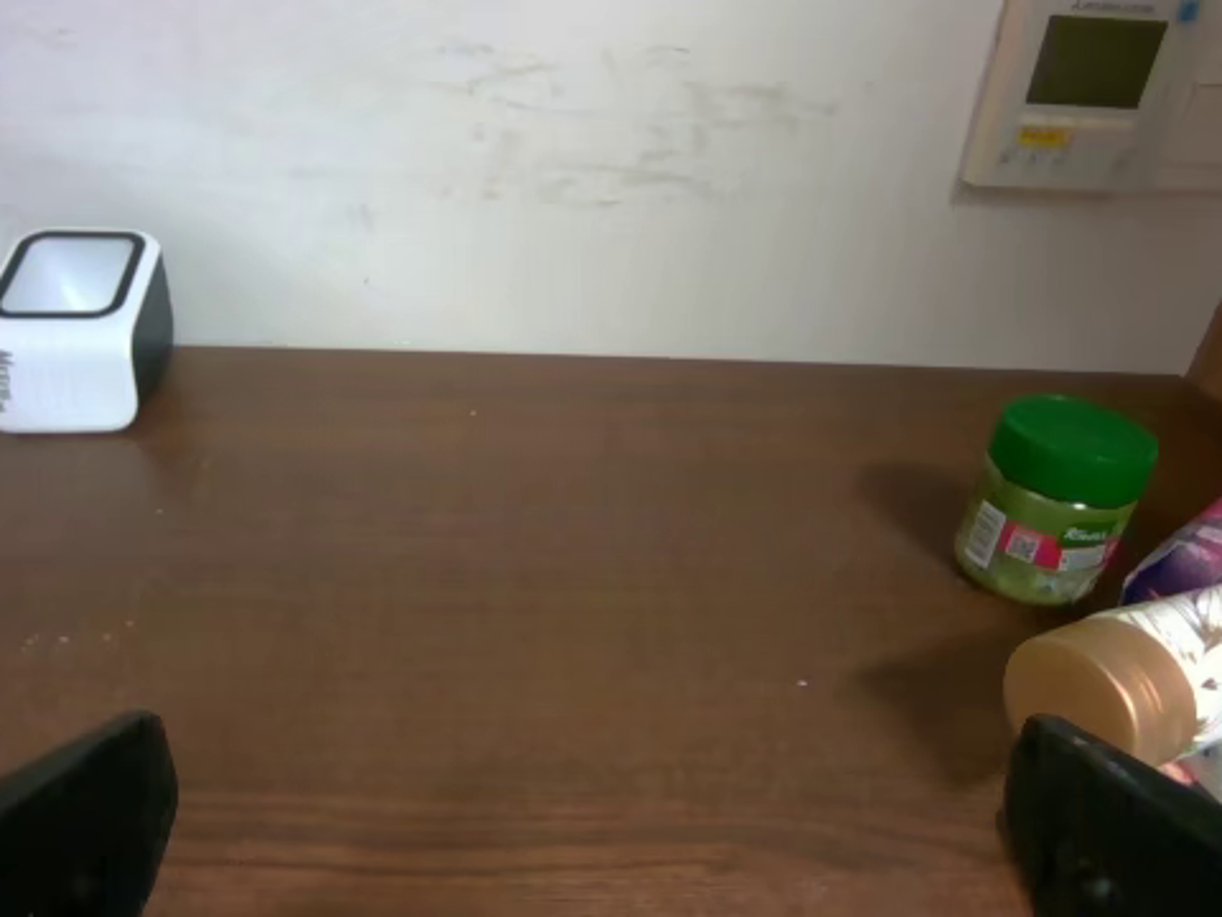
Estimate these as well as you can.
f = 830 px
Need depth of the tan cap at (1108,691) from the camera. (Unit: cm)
Estimated at 23.9 cm.
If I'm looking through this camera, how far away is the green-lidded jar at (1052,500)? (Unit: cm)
The camera is 36.0 cm from the green-lidded jar at (1052,500).
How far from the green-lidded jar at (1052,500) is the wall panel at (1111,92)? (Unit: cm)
It comes to 36.4 cm.
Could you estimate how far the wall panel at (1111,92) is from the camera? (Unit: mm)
Maybe 555 mm.
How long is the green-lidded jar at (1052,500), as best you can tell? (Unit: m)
I'd put the green-lidded jar at (1052,500) at 0.099 m.
